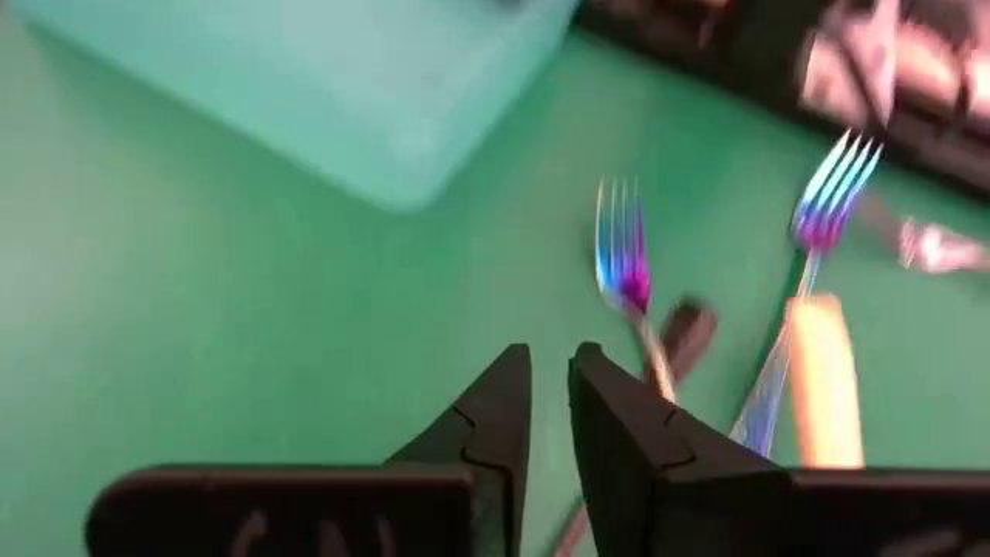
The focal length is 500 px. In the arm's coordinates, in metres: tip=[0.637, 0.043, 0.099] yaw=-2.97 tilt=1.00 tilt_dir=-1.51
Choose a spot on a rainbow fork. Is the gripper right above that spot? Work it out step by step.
Rainbow fork: at (627, 269)
Where the gripper would land: (489, 467)
Error right in the picture ≈ 0.058 m
Error up in the picture ≈ 0.085 m
Picture right, in the arm's axes = (cos(yaw), sin(yaw)) = (cos(-2.97), sin(-2.97)) = (-0.985, -0.171)
Picture up, in the arm's axes = (-sin(yaw), cos(yaw)) = (0.171, -0.985)
Move = error right × picture right + error up × picture up = 0.058 × (-0.985, -0.171) + 0.085 × (0.171, -0.985) = (-0.043, -0.094) m
Goal = tip + move = (0.637, 0.043) + (-0.043, -0.094) = (0.594, -0.051) m
Distance to move = √((-0.043)² + (-0.094)²) = 0.103 m
Lined up (within 0.02 m)? 0.103 ≥ 0.02, so no
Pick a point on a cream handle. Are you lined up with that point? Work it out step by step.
Cream handle: at (823, 379)
Where the gripper would land: (489, 467)
Error right in the picture ≈ 0.129 m
Error up in the picture ≈ 0.035 m
Picture right, in the arm's axes = (cos(yaw), sin(yaw)) = (cos(-2.97), sin(-2.97)) = (-0.985, -0.171)
Picture up, in the arm's axes = (-sin(yaw), cos(yaw)) = (0.171, -0.985)
Move = error right × picture right + error up × picture up = 0.129 × (-0.985, -0.171) + 0.035 × (0.171, -0.985) = (-0.121, -0.057) m
Goal = tip + move = (0.637, 0.043) + (-0.121, -0.057) = (0.516, -0.014) m
Distance to move = √((-0.121)² + (-0.057)²) = 0.134 m
Lined up (within 0.02 m)? 0.134 ≥ 0.02, so no
